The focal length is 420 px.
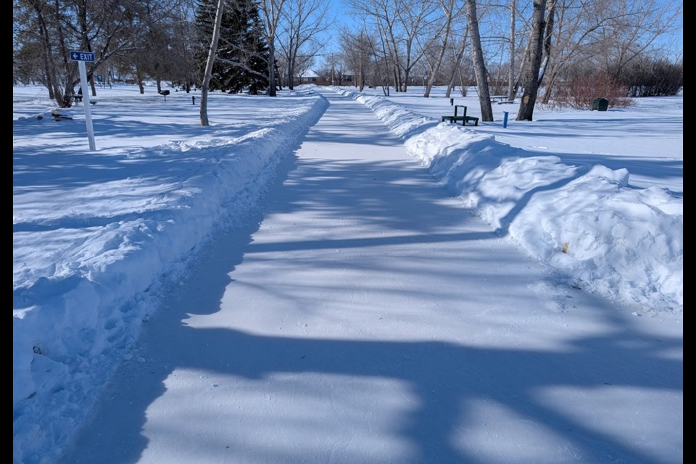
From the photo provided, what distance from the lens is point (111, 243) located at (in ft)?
12.6

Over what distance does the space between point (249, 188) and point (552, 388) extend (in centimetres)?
544

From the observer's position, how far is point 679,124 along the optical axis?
16516 mm

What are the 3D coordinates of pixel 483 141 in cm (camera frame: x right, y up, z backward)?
(277, 186, -851)

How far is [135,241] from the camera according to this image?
383 cm

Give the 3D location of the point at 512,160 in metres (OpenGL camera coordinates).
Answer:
(2.65, 1.15, -6.71)

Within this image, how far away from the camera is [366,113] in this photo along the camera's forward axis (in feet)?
74.6

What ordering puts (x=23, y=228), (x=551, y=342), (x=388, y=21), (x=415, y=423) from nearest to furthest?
(x=415, y=423) < (x=551, y=342) < (x=23, y=228) < (x=388, y=21)

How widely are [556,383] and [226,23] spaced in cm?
4117

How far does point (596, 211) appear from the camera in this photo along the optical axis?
4.21 metres

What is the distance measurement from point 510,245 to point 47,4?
1068 inches

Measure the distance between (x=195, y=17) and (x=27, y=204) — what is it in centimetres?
2579

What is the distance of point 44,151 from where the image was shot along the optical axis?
32.0 ft

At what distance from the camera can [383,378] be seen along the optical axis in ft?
8.46

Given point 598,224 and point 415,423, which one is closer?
point 415,423

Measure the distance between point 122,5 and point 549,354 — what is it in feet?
92.2

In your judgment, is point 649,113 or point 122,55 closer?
point 649,113

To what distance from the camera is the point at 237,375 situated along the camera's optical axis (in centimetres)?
263

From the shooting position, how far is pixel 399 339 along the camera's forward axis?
2.97 metres

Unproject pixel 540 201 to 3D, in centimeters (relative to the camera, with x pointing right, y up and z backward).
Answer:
(230, 36, -499)

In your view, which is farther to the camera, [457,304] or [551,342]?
[457,304]

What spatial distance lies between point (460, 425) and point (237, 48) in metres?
33.2

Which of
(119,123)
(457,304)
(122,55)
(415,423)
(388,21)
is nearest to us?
(415,423)
